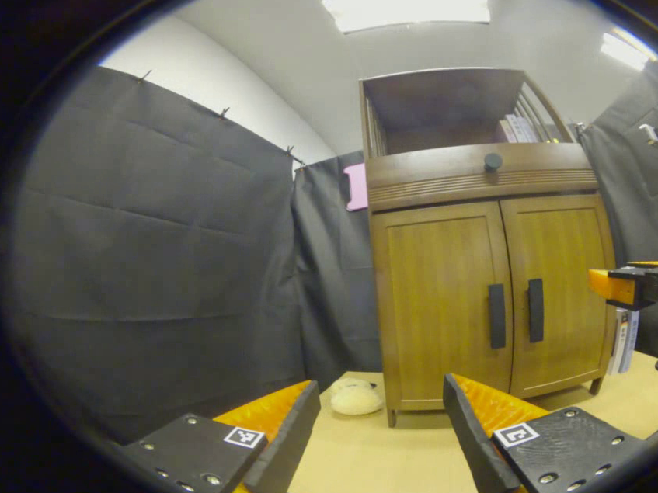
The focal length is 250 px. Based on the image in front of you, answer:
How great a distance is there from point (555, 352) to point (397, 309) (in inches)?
16.44

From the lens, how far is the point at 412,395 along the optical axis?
1.577ft

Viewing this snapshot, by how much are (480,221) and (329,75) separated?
2605mm

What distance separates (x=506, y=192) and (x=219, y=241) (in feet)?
4.15

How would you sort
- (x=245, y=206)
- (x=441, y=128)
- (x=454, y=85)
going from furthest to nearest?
(x=245, y=206)
(x=441, y=128)
(x=454, y=85)

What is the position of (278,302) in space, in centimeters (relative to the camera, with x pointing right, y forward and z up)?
(-31.9, 147.6, -38.4)

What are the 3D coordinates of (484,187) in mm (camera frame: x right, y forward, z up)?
(362, 492, 166)

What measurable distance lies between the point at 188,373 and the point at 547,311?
1318 millimetres

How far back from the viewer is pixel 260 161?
1.71 metres

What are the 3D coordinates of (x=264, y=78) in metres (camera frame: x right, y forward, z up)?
(-0.823, 2.091, 2.094)

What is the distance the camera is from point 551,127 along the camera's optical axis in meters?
0.56

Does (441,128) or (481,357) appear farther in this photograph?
(441,128)

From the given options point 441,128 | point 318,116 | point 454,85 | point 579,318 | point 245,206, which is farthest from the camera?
point 318,116

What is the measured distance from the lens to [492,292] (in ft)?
1.45

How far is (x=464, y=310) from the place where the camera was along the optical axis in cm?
47.1

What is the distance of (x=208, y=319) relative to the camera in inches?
41.29

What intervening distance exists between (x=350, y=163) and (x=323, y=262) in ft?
2.96

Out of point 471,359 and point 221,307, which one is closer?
point 471,359

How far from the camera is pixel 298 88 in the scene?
90.40 inches

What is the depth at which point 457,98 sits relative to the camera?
77.3 centimetres

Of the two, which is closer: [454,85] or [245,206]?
[454,85]

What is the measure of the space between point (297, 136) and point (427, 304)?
2.54 meters

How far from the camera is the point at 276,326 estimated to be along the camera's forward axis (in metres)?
1.40
